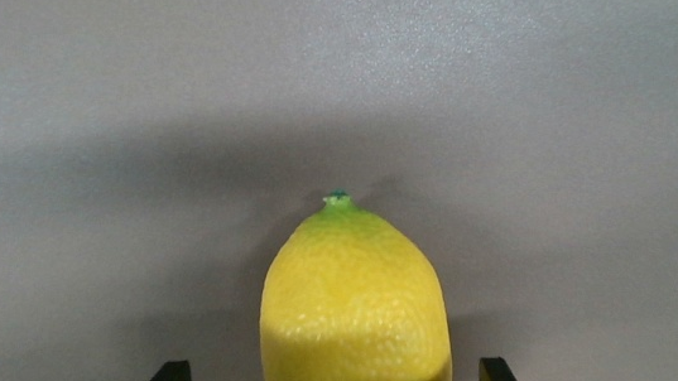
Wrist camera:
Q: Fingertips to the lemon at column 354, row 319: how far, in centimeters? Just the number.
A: 4.2
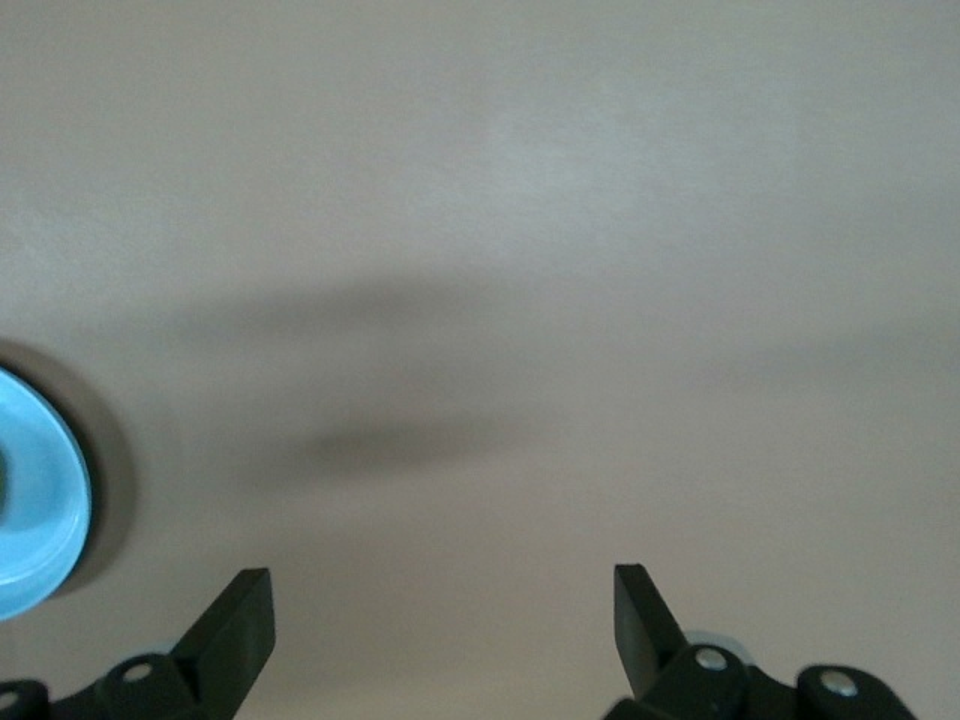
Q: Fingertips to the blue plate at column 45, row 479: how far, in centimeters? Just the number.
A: 37.5
